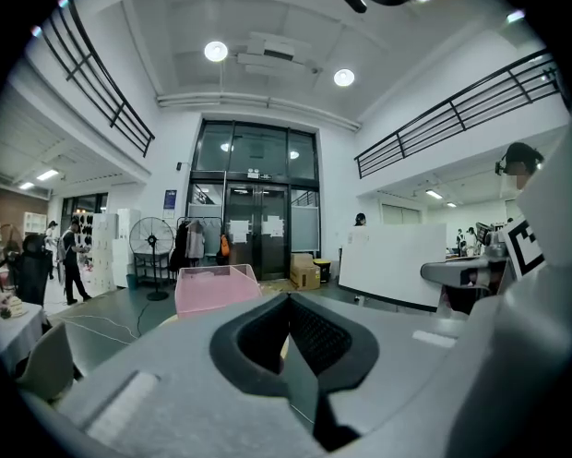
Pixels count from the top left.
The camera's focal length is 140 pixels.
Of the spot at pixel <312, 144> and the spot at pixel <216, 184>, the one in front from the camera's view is the spot at pixel <216, 184>.
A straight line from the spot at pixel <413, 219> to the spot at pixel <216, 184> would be 7.89 m long.
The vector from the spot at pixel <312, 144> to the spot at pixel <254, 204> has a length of 2.84 m.
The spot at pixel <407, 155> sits 2.48 m from the camera.
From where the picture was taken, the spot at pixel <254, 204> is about 3.46 m away.
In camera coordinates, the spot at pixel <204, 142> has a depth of 3.23 m.
